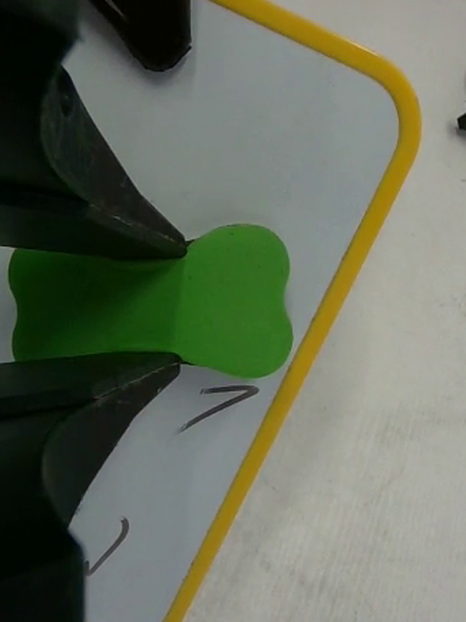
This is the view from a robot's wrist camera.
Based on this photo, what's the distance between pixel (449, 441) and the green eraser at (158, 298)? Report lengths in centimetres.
Roughly 20.0 cm.

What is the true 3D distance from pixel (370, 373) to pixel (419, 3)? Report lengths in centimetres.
Roughly 29.7 cm.

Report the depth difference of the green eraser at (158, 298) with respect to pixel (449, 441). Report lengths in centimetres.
Roughly -13.8 cm.

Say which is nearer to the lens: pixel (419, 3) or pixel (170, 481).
Pixel (170, 481).

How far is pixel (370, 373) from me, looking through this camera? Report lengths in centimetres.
Roughly 28.6 cm.

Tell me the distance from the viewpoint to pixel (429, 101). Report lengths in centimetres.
Roughly 37.3 cm.

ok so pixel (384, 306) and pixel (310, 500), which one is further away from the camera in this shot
Pixel (384, 306).

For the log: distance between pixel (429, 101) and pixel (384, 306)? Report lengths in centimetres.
Roughly 16.3 cm.

